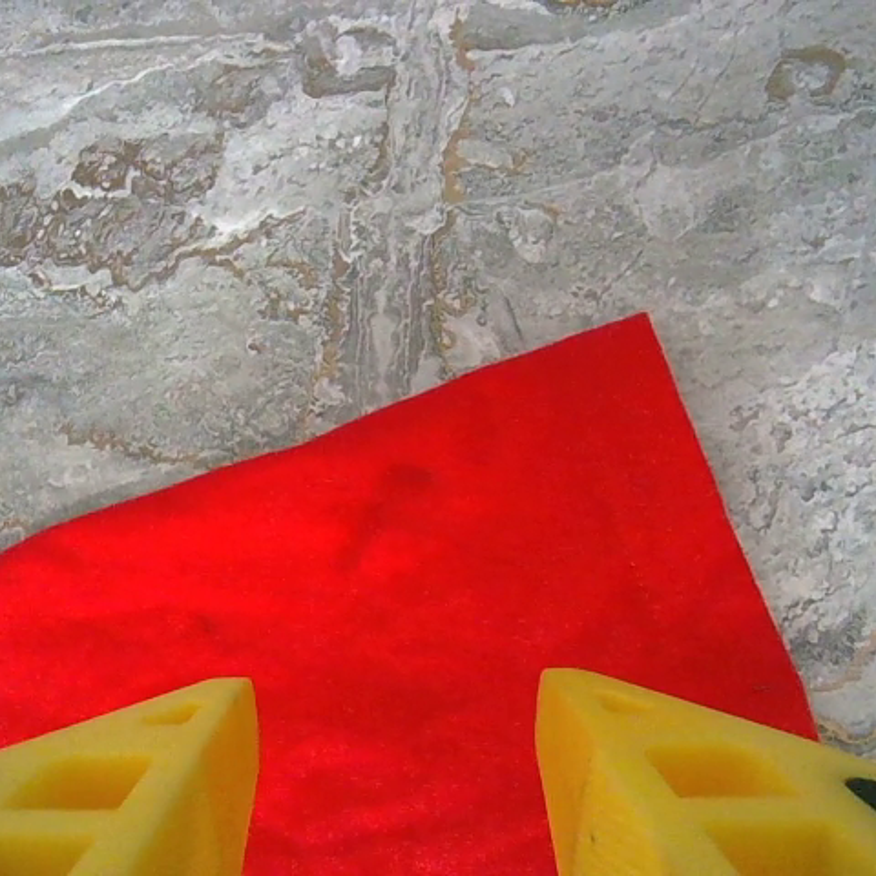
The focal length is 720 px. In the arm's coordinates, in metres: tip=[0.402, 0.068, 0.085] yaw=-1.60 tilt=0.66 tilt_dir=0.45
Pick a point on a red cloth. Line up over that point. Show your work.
Red cloth: pixel (519, 521)
Spot straight below the gripper: (497, 639)
Error right in the picture: about 0.006 m
Error up in the picture: about 0.025 m
Picture right, in the arm's axes = (cos(yaw), sin(yaw)) = (cos(-1.60), sin(-1.60)) = (-0.029, -1.000)
Picture up, in the arm's axes = (-sin(yaw), cos(yaw)) = (1.000, -0.029)
Move = error right * picture right + error up * picture up = 0.006 * (-0.029, -1.000) + 0.025 * (1.000, -0.029) = (0.025, -0.007) m
Target = tip + move = (0.402, 0.068) + (0.025, -0.007) = (0.427, 0.061) m
Length of the move = sqrt(0.025^2 + (-0.007)^2) = 0.026 m
Lined up before moving (within 0.02 m)? 0.026 >= 0.02, so no
